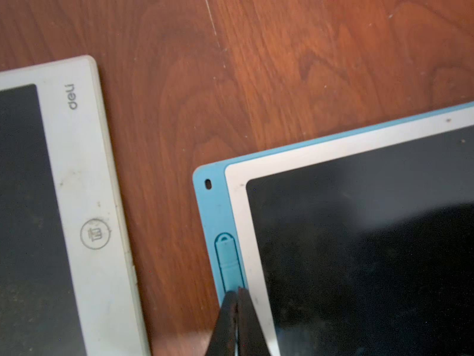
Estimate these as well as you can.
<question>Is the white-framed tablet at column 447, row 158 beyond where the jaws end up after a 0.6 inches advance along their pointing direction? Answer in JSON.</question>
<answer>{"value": true}</answer>
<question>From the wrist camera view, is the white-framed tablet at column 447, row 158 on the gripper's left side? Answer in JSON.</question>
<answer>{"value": false}</answer>
